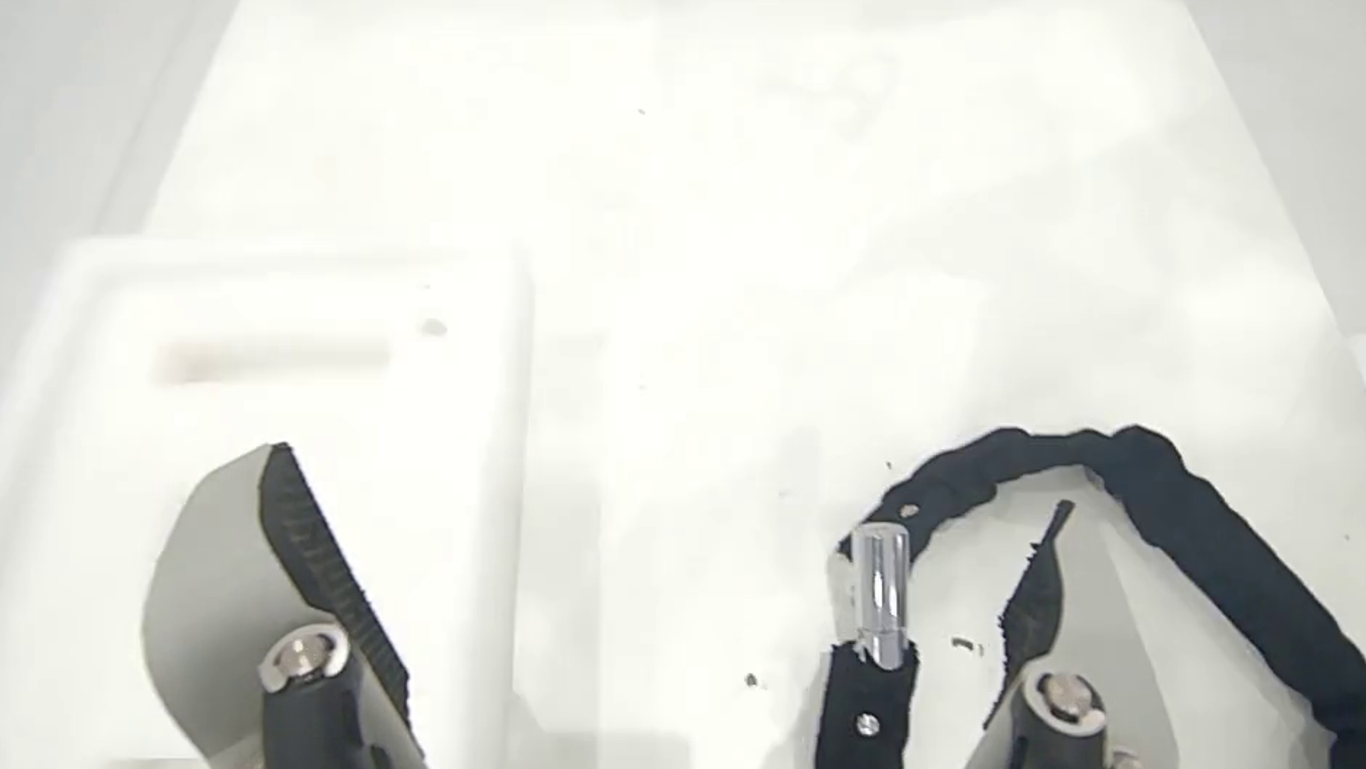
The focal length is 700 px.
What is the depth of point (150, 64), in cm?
126.4
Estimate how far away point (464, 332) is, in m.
0.29
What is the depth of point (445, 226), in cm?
34.8
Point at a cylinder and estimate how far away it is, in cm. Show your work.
Position in the image: (881, 595)
Edges: (879, 522), (879, 666)
Apparent span = 666 - 522 = 144 px
Real span ≈ 5.0 cm
Distance from the camera = focal length · real span / apparent span = 700 · 5.0 / 144 = 24.3 cm
